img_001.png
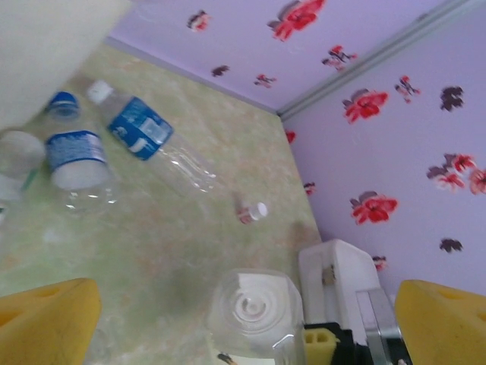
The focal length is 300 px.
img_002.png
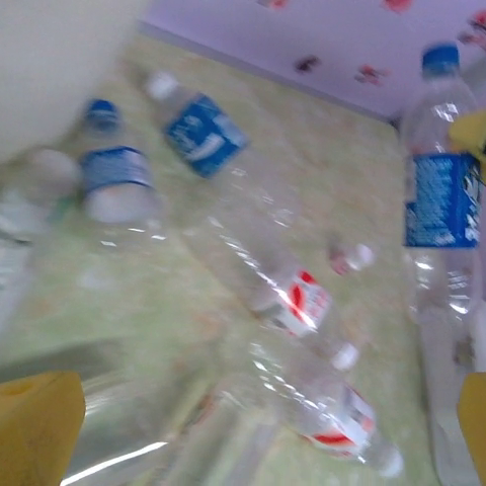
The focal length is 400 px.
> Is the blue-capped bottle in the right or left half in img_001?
left
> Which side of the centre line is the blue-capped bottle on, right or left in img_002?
right
